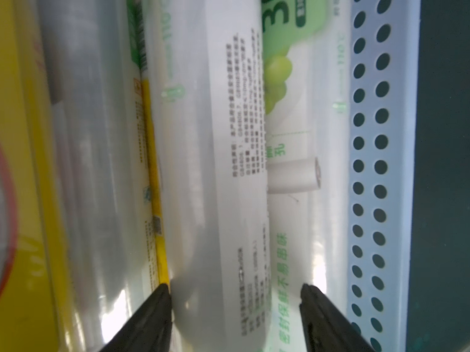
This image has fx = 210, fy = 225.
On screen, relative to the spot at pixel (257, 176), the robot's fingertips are lower.
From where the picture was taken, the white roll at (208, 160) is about 72 mm away.
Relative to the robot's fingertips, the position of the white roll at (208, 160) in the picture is higher.
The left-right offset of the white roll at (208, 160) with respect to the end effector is 11 mm left.
